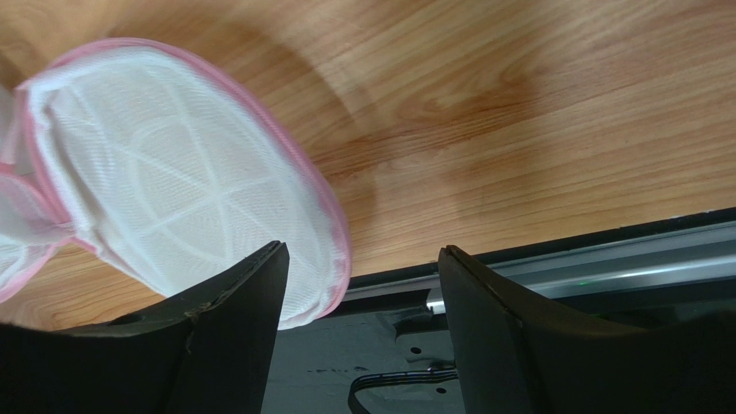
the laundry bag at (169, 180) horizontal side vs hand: left
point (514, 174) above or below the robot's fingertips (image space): above
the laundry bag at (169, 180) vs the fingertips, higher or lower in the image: higher
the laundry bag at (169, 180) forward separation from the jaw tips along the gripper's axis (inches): 1.5
